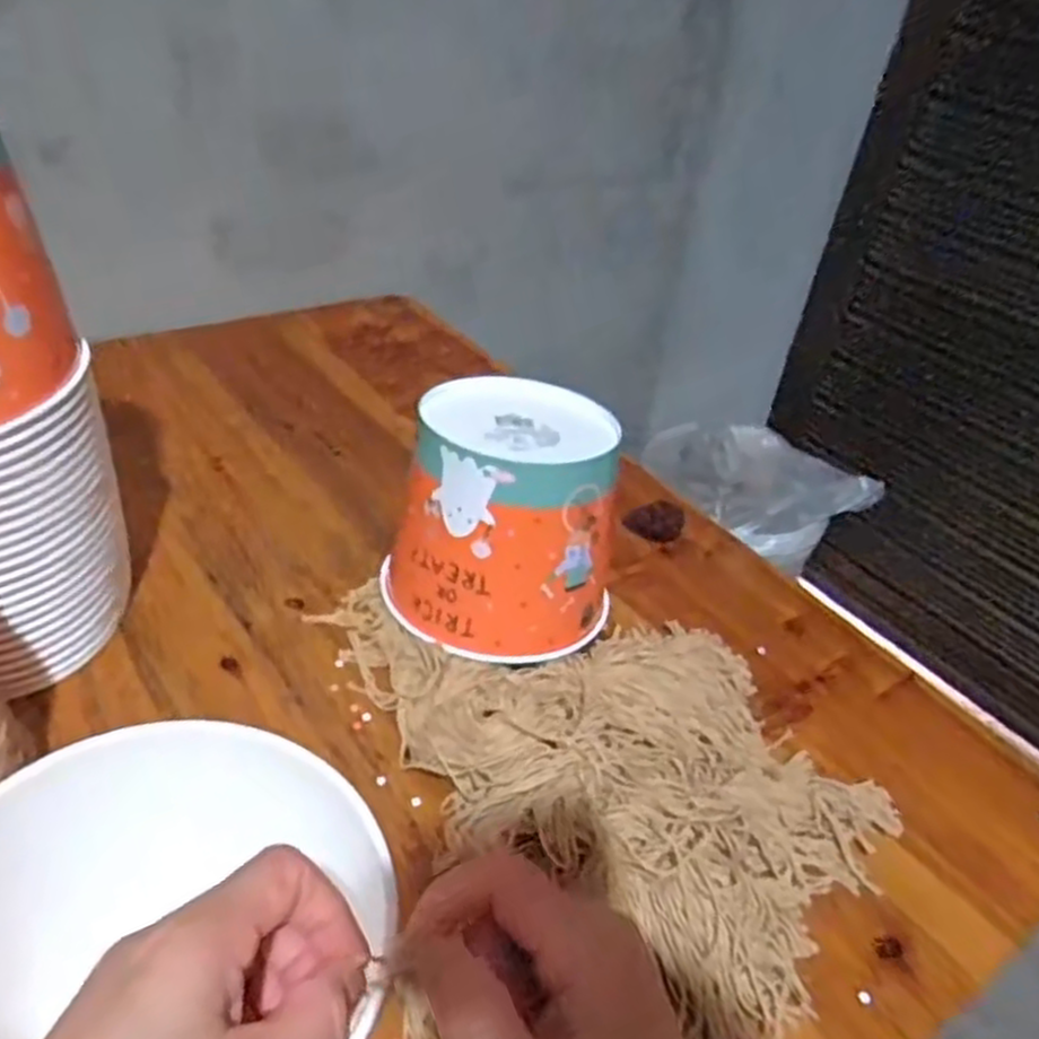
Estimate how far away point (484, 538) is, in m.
0.51
